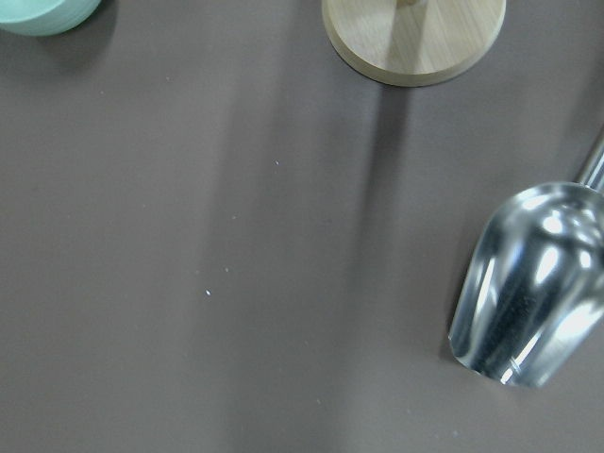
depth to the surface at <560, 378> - 318 mm.
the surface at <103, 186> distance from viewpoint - 369 mm.
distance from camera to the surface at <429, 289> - 335 mm.
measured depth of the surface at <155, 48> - 384 mm.
